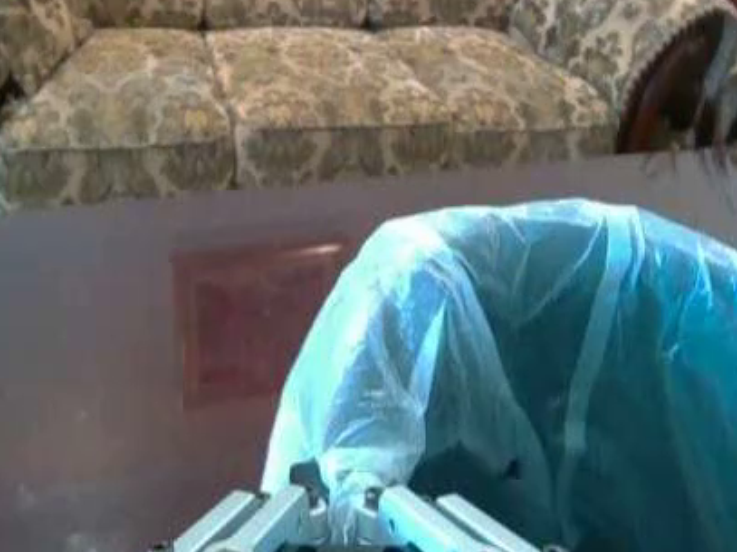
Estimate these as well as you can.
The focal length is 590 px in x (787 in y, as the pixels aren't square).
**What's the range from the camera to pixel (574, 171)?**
1237 millimetres

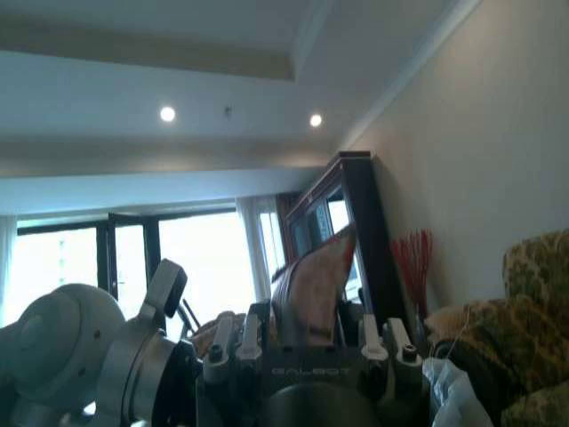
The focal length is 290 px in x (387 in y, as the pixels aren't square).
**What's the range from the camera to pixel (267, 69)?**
2646 millimetres

